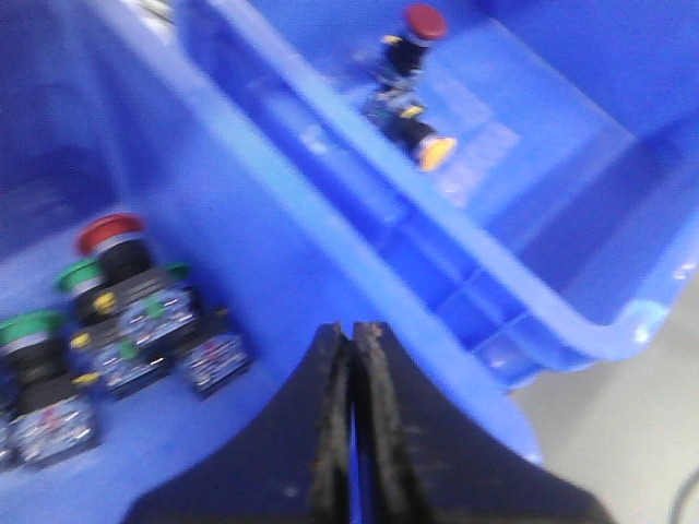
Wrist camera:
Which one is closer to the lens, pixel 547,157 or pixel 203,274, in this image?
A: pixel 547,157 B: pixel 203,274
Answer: B
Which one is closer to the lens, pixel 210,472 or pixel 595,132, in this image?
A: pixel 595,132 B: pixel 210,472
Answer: B
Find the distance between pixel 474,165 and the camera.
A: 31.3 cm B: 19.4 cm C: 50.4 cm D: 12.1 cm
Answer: C
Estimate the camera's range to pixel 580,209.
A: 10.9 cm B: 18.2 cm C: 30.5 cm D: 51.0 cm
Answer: D
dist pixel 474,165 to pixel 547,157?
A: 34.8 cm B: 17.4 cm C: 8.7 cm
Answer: C
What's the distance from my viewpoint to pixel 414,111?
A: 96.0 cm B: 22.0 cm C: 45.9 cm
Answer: C
